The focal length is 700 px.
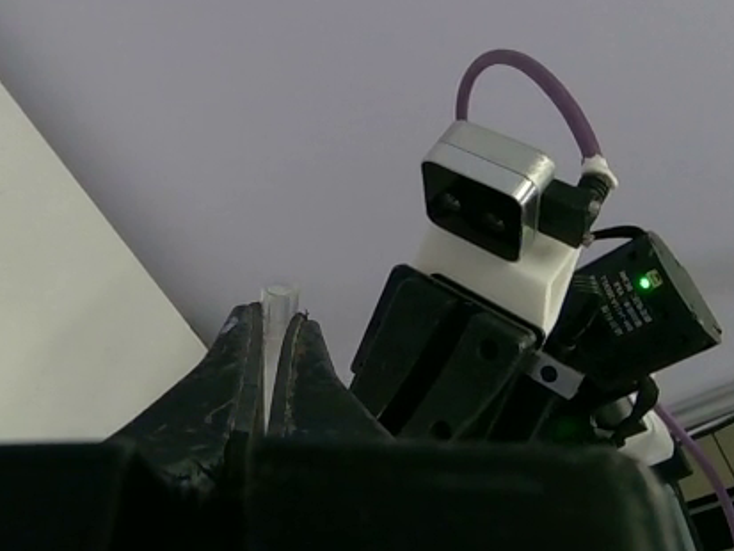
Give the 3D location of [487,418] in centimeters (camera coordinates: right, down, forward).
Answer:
(4.3, 5.2, 25.9)

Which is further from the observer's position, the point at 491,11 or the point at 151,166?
the point at 151,166

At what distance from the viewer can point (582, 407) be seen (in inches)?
14.39

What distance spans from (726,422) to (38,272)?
28.94 inches

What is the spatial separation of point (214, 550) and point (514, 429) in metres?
0.231

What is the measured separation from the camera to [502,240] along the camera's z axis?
0.253 meters

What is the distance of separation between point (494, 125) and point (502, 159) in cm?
47.4

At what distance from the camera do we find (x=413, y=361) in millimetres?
261

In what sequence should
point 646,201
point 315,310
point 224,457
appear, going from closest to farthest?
point 224,457 < point 646,201 < point 315,310

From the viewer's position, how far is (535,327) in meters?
0.265

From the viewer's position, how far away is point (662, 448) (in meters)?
0.516

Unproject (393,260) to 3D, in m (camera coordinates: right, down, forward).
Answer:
(0.029, -0.017, 0.793)

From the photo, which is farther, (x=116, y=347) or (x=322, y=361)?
(x=116, y=347)

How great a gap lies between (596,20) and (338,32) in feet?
0.798

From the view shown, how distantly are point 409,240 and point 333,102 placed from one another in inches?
6.85

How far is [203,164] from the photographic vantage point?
2.513ft

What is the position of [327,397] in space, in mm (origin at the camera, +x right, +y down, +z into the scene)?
(-5, 17, 96)

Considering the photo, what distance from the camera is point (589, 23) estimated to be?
0.659 m

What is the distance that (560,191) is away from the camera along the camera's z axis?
246 mm

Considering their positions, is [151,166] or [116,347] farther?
[151,166]

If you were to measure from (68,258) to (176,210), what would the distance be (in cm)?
15.0

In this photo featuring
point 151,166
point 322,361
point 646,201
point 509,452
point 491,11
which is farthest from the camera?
point 151,166

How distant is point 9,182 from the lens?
653mm
